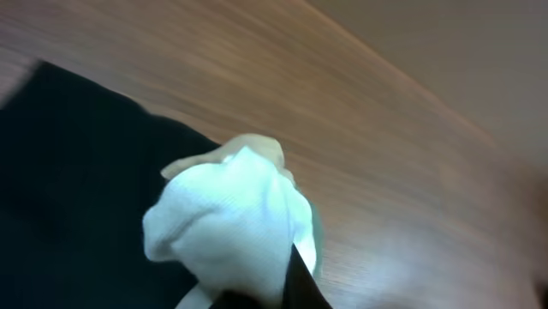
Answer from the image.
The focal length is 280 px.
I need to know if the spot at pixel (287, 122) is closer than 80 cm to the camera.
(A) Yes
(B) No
A
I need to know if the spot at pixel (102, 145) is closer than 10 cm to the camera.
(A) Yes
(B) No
B
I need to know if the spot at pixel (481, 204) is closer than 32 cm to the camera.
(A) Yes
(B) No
B
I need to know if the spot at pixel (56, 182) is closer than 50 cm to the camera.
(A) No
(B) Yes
B
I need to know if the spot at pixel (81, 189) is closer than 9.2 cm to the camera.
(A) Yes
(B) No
B
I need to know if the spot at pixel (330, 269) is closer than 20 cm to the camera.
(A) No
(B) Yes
A
